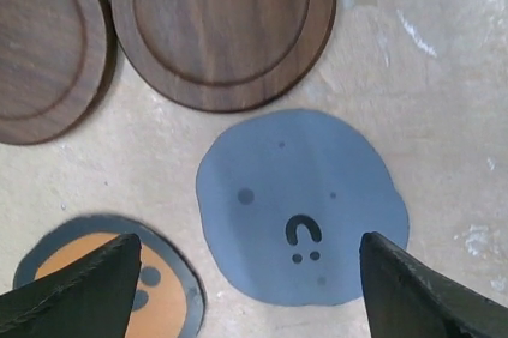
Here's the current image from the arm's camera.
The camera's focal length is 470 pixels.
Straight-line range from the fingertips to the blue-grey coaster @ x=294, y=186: 5 cm.
